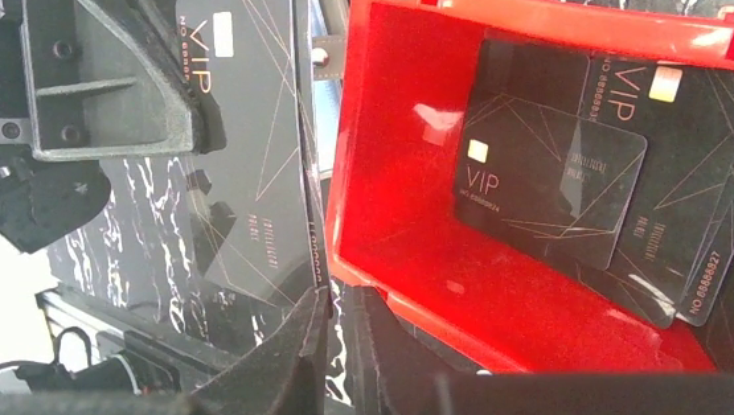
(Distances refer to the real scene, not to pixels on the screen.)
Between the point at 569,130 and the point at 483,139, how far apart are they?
42 mm

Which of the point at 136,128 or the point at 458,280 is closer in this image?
the point at 136,128

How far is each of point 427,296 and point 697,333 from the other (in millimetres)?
98

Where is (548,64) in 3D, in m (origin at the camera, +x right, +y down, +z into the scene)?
(0.071, -0.056, 0.230)

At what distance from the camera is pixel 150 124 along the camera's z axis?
173mm

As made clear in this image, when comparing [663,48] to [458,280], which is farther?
[458,280]

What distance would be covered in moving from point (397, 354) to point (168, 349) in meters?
0.54

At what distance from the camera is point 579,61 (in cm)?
22.0

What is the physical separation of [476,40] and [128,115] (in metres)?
0.15

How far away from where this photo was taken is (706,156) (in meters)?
0.19

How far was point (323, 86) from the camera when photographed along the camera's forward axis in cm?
31.2

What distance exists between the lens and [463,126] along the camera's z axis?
0.875ft

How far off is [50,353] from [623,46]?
3.107ft

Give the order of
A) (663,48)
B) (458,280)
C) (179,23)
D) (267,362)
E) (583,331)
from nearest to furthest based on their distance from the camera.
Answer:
(267,362) → (663,48) → (179,23) → (583,331) → (458,280)

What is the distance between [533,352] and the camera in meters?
0.19

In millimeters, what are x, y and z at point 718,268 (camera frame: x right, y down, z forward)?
(120, 21, 198)

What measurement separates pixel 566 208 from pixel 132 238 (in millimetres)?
462

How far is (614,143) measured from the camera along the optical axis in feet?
0.70

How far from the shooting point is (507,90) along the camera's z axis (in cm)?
24.7

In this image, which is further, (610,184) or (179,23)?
(610,184)

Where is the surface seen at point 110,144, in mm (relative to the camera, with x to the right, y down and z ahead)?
(-87, -21, 192)

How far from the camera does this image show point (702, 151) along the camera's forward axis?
194 millimetres

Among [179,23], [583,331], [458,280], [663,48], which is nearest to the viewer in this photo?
[663,48]
